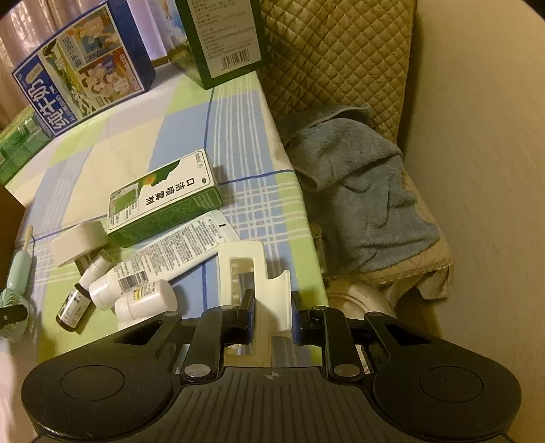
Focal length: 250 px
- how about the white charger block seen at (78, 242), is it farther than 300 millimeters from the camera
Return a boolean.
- False
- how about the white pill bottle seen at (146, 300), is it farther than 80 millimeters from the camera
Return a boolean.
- True
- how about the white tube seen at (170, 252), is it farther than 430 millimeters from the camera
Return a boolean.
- False
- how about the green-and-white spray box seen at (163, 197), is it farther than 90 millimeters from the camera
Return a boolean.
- True
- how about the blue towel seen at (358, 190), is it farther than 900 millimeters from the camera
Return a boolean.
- False
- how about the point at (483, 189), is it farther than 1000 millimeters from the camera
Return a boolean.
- False
